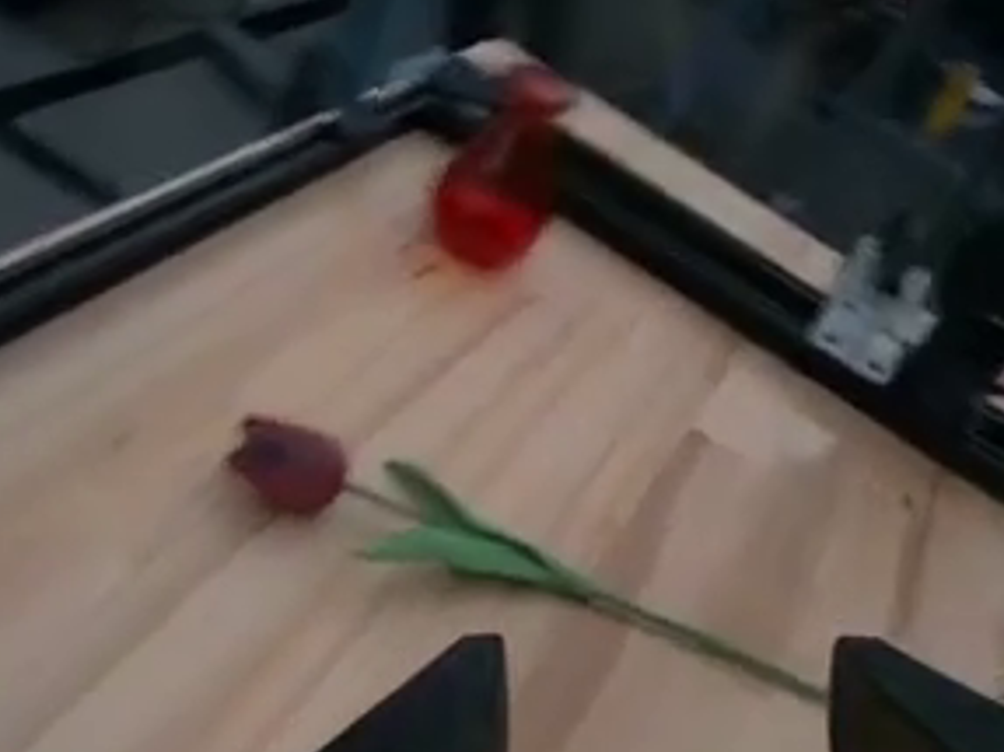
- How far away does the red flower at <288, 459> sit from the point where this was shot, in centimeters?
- Somewhere near 44.7 centimeters.
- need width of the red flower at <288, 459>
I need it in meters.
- 0.045 meters or so.
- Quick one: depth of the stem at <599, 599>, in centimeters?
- Approximately 49.7 centimeters.
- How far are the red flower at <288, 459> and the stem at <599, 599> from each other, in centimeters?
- Just about 14.6 centimeters.
